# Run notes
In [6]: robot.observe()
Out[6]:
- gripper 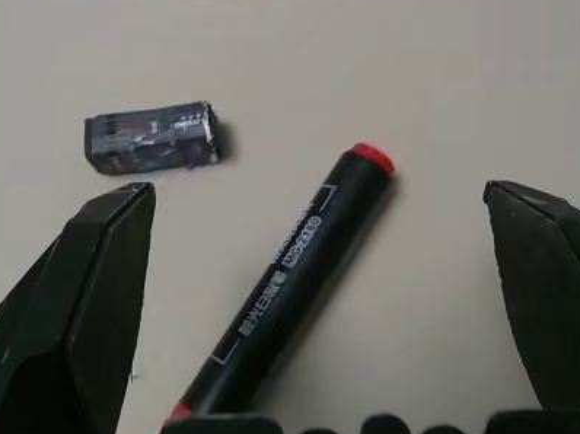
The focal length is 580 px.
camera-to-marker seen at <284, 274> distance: 0.167 m
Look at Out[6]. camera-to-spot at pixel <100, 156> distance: 0.182 m
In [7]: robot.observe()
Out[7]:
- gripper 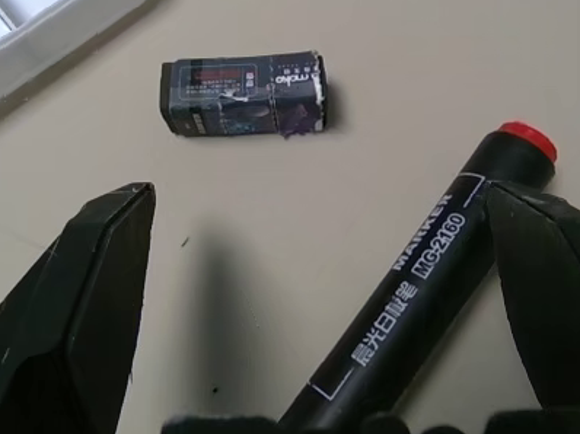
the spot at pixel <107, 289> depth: 0.092 m
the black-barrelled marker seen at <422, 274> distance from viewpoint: 0.128 m
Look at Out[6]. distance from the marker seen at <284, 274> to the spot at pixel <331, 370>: 0.031 m
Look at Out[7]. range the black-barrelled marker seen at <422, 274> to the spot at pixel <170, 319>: 0.059 m
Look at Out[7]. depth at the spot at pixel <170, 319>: 0.137 m
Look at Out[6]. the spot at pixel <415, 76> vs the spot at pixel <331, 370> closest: The spot at pixel <331, 370>
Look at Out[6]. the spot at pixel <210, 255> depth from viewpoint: 0.181 m
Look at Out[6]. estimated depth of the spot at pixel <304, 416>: 0.164 m
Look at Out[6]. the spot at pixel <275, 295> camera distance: 0.165 m
